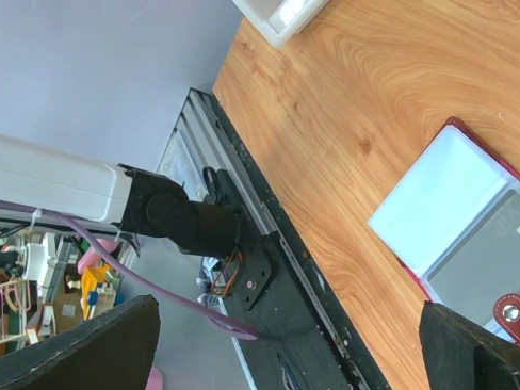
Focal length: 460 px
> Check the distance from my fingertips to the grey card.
Around 18.8 cm, I'd say.
